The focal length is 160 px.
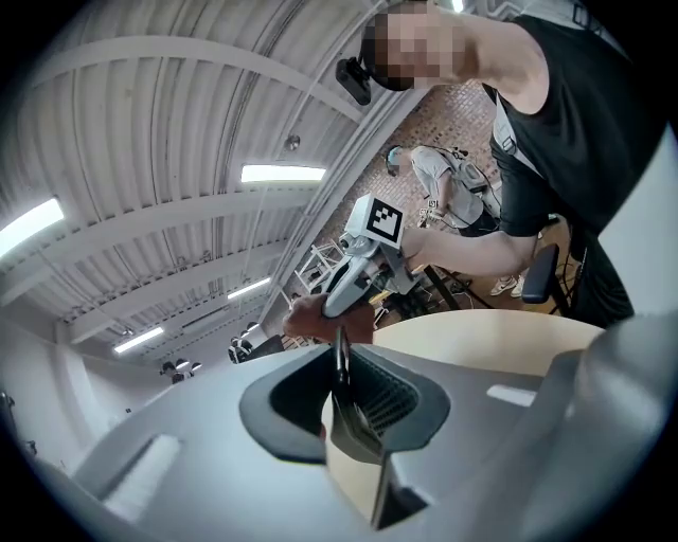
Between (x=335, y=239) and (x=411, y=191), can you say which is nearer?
(x=411, y=191)

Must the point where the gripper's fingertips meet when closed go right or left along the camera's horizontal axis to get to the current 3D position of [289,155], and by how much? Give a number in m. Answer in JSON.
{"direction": "left", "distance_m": 0.733}

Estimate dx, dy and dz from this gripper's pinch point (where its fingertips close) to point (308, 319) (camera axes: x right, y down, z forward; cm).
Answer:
(-4.7, 1.6, 10.3)

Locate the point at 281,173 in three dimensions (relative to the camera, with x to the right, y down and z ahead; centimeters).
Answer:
(-64.9, -112.7, 164.8)

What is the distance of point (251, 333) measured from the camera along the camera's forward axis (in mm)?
4688

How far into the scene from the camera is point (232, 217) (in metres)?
2.40

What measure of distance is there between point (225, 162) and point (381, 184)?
243.4 cm

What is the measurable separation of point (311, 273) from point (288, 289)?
1640 millimetres

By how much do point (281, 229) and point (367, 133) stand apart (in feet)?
9.00

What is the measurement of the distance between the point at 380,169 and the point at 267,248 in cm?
305.2

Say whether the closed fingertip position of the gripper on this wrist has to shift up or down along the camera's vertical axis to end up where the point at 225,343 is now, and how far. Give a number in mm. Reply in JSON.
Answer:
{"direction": "down", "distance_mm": 2399}

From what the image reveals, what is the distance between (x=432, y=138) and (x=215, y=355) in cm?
739.3

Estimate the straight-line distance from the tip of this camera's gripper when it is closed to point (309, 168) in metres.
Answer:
2.26

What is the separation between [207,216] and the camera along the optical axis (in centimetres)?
170.1

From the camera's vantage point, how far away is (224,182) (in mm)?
1767

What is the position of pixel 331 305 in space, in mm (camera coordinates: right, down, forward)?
(-8, 50, 214)

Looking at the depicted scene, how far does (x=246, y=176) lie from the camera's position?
1.37 m

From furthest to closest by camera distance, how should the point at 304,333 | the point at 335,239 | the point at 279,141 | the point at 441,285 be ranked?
the point at 335,239
the point at 279,141
the point at 441,285
the point at 304,333

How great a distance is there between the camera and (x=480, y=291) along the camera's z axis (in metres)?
1.59

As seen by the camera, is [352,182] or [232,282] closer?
[352,182]

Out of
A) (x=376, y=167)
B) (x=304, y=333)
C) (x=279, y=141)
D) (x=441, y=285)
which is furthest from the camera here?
(x=376, y=167)

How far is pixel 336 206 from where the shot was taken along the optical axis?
3.18 metres

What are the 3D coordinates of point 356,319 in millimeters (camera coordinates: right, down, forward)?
(29, 73, 225)

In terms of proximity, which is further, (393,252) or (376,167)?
(376,167)

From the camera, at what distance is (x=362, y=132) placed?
2076 millimetres

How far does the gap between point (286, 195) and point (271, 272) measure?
2.75m

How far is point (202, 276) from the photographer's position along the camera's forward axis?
258.0 centimetres
